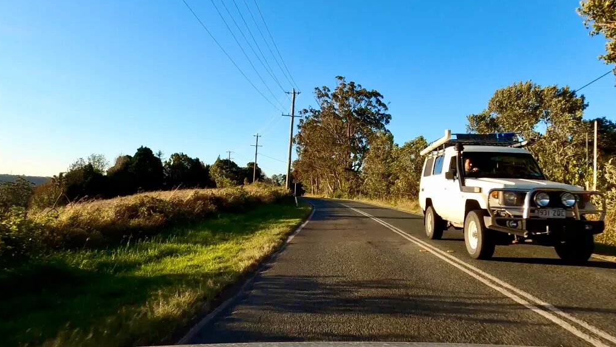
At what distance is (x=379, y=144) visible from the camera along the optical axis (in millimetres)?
47825

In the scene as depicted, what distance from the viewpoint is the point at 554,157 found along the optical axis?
17.1 metres

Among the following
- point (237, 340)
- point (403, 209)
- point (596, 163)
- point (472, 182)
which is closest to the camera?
point (237, 340)

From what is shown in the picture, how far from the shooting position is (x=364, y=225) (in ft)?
52.6

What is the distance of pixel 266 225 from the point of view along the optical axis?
1635 centimetres

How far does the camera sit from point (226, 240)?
12.2 m

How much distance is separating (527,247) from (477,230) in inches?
108

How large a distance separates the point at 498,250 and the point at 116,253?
8275mm

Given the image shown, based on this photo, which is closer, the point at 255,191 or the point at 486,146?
the point at 486,146

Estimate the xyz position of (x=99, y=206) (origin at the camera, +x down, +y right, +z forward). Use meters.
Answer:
(0.94, -5.94, 12.81)

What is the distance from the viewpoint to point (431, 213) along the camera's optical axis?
1189 cm

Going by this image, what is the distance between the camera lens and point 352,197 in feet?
188

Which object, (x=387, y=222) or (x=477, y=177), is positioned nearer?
(x=477, y=177)

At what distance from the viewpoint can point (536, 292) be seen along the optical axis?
6.00 m

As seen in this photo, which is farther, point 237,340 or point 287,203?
point 287,203

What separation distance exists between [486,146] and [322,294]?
6.57 metres

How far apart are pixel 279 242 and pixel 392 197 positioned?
3044cm

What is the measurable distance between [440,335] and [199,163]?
203ft

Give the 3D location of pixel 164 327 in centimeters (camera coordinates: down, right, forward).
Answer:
(158, -147, 466)

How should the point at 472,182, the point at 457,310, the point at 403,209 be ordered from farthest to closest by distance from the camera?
the point at 403,209
the point at 472,182
the point at 457,310

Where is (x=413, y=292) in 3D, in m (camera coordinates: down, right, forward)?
(1.61, 1.43, 6.09)

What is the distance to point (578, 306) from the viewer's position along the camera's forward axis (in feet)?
17.5

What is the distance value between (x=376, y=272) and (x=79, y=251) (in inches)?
241
